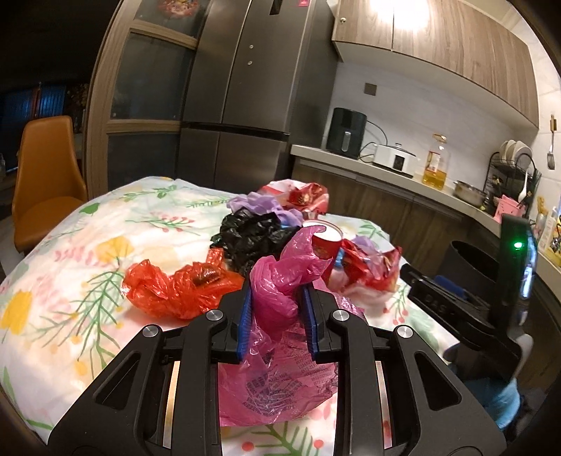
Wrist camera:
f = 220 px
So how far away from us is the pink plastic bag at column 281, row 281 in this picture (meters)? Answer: 0.094 meters
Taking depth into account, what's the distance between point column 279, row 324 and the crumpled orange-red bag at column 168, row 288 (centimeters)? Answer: 11.9 centimeters
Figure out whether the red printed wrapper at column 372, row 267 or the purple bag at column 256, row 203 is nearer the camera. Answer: the red printed wrapper
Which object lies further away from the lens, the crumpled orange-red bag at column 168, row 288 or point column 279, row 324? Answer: the crumpled orange-red bag at column 168, row 288
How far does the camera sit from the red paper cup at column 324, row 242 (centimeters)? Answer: 23.6 centimeters
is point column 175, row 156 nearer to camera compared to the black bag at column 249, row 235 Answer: no
